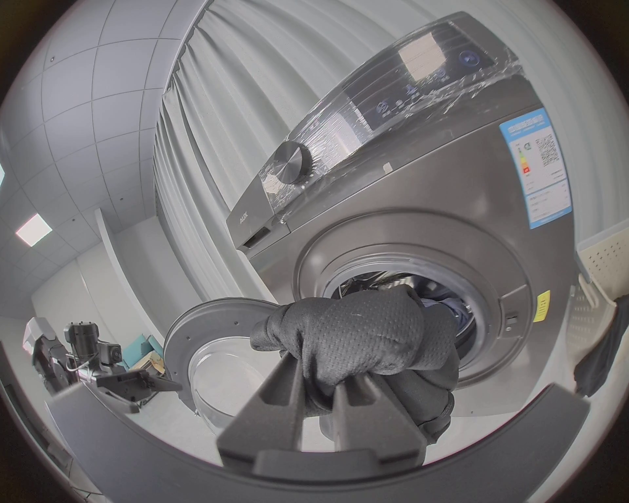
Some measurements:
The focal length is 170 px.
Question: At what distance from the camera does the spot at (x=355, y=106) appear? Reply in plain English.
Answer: The camera is 14.7 cm from the spot at (x=355, y=106).

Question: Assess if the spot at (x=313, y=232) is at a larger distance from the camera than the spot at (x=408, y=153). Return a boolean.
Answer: True

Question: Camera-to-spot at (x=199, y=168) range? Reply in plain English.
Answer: Approximately 113.7 cm.

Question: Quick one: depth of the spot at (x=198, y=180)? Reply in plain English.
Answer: The camera is 119.1 cm from the spot at (x=198, y=180).

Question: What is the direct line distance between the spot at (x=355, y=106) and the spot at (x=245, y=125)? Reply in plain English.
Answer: It's about 96.3 cm.

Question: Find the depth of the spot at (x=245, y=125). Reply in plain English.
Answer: 79.4 cm, roughly.

